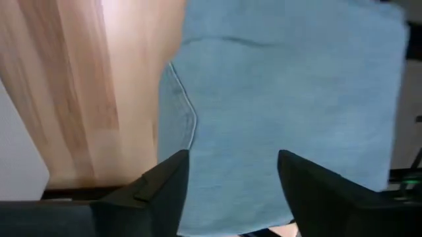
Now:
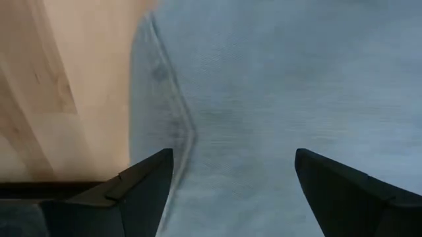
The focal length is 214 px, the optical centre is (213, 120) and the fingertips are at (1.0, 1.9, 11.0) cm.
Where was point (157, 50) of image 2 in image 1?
[175, 78]
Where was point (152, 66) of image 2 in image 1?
[172, 87]
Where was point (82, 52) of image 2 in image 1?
[128, 86]
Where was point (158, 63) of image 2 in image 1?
[176, 85]
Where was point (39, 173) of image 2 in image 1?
[87, 179]
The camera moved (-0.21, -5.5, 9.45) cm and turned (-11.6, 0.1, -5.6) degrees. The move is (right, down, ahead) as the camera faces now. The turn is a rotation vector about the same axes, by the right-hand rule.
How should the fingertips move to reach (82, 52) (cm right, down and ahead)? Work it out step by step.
Match in image 1: (128, 86)
Lens distortion: small
With the camera's turn undone = (128, 86) rotated by (11.6, -0.1, 5.6) degrees = (129, 31)
Parallax in x = 129 - 82 = 47 px
Pixels from centre = 129 - 213 = -84 px
Depth = (focal length * move right - pixels from centre * move ahead) / parallax = (214 * (-0.21) - (-84) * 9.45) / 47 = (-44.94 - (-793.8)) / 47 = 748.86 / 47 = 15.9 cm
Right of the camera = (x - centre x) * depth / focal length = (82 - 213) * 15.9 / 214 = -9.7 cm
Down from the camera = (y - centre y) * depth / focal length = (52 - 120) * 15.9 / 214 = -5.1 cm
Offset = (right, down, depth) - fingertips = (-9.7, -5.1, 15.9) - (1.0, 1.9, 11.0) = (-10.7, -7.0, 4.9) cm
Would closing now pinch that exact spot? no
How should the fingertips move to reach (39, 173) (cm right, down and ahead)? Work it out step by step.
Match in image 1: (87, 179)
Lens distortion: small
With the camera's turn undone = (87, 179) rotated by (11.6, -0.1, 5.6) degrees = (87, 122)
Parallax in y = 122 - 173 = -51 px
Pixels from centre = 122 - 120 = 2 px
Depth = (focal length * move down - pixels from centre * move ahead) / parallax = (214 * (-5.5) - 2 * 9.45) / (-51) = (-1177 - 18.9) / (-51) = -1195.9 / (-51) = 23.4 cm
Right of the camera ~ -19.2 cm
Down from the camera ~ 5.9 cm
Offset = (right, down, depth) - fingertips = (-19.2, 5.9, 23.4) - (1.0, 1.9, 11.0) = (-20.2, 4.0, 12.4) cm
Would closing now pinch that exact spot? no
